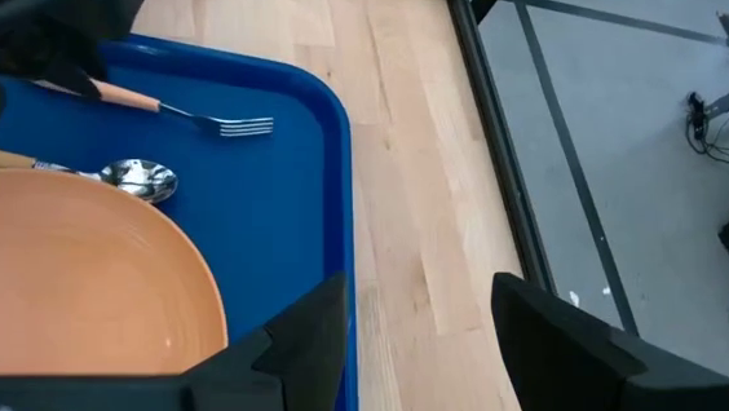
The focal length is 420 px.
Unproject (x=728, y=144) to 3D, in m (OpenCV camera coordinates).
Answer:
(1.978, -0.335, 2.216)

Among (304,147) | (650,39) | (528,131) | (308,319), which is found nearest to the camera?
(308,319)

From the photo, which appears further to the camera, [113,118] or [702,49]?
[702,49]

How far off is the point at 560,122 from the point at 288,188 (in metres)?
1.778

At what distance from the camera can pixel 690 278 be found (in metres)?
1.730

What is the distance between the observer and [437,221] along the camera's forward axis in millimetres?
409

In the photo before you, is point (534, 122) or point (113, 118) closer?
point (113, 118)

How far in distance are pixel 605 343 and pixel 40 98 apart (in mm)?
406

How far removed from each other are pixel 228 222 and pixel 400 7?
1.105ft

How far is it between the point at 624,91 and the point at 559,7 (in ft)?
1.817

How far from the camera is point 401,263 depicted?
0.379 metres

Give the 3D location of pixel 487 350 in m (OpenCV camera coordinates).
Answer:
(0.112, 0.132, 0.373)

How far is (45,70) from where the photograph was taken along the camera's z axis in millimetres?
251

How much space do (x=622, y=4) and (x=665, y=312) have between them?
1795 millimetres

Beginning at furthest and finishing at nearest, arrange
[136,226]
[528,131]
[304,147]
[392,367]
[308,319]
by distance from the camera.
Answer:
[528,131] → [304,147] → [392,367] → [136,226] → [308,319]

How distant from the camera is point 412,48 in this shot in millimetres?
488

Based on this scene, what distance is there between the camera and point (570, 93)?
76.40 inches

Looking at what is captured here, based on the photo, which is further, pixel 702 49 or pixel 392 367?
pixel 702 49

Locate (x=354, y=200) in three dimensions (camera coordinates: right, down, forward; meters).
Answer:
(-0.009, -0.004, 0.388)

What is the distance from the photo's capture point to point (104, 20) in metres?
0.218

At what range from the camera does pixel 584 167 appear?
5.846ft

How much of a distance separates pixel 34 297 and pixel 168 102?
0.588 ft

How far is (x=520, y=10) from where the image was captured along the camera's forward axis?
6.743 feet
